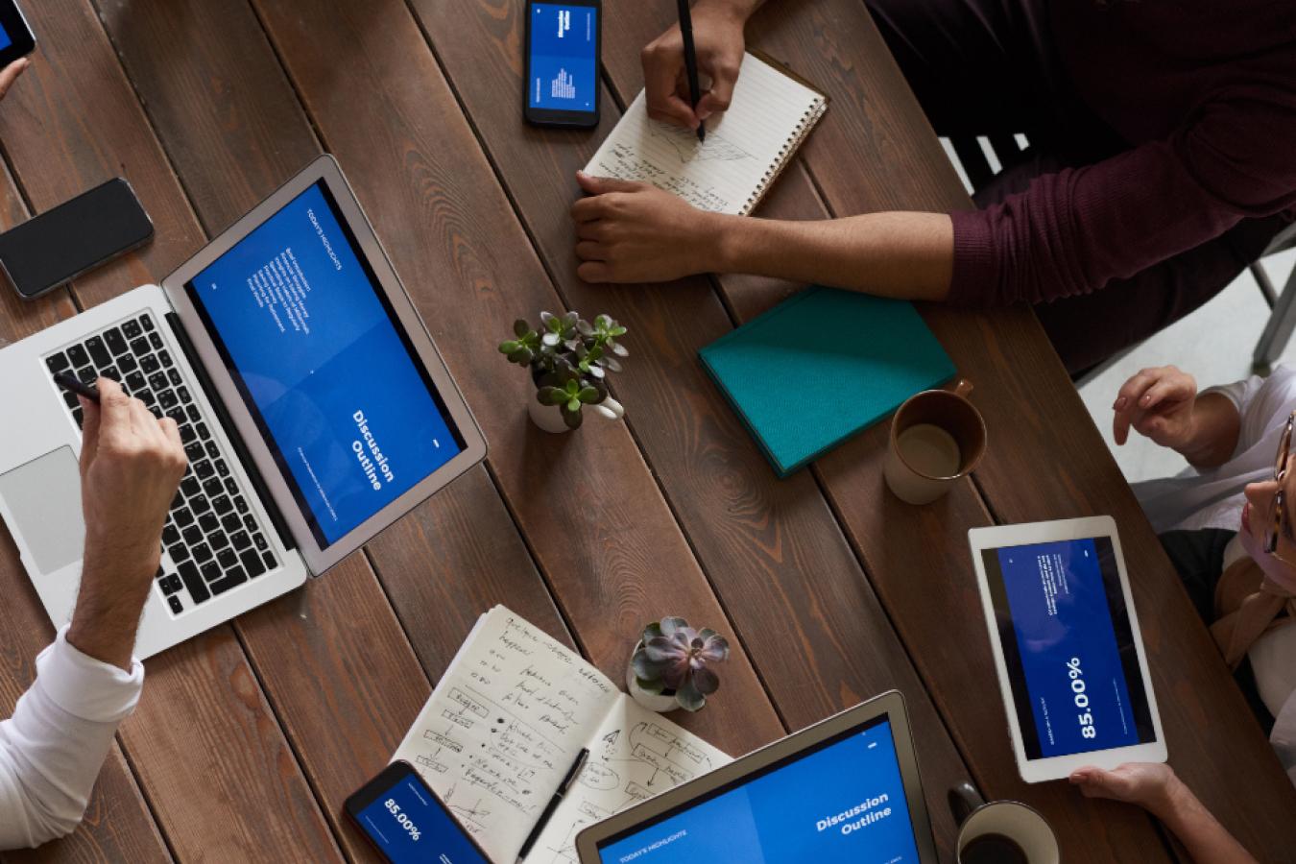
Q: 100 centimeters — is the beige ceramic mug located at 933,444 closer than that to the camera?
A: No
